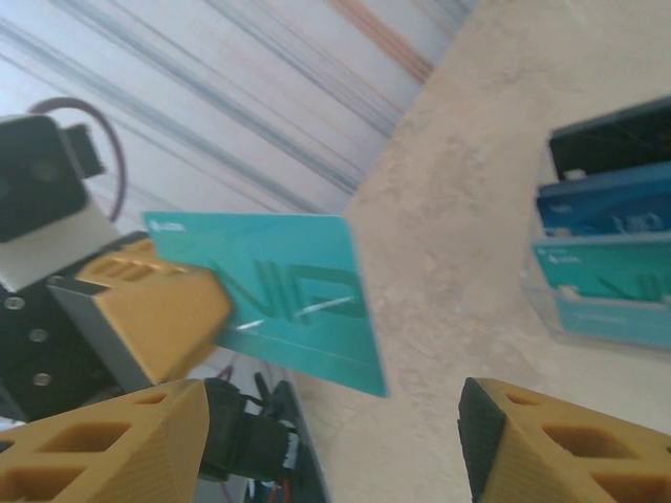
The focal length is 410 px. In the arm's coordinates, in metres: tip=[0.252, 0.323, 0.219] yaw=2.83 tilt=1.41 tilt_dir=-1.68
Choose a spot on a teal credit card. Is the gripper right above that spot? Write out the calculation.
Teal credit card: pixel (275, 296)
Going straight down, the gripper lands: below the image
Gap right in the image: about -0.011 m
Gap up in the image: about 0.031 m
Image right, in the arm's axes = (cos(yaw), sin(yaw)) = (cos(2.83), sin(2.83)) = (-0.952, 0.307)
Image up, in the arm's axes = (-sin(yaw), cos(yaw)) = (-0.307, -0.952)
Move = gap right * image right + gap up * image up = -0.011 * (-0.952, 0.307) + 0.031 * (-0.307, -0.952) = (0.001, -0.033) m
Goal = tip + move = (0.252, 0.323) + (0.001, -0.033) = (0.253, 0.290) m
Length of the move = sqrt(0.001^2 + (-0.033)^2) = 0.033 m
Lined up (within 0.02 m)? 0.033 >= 0.02, so no
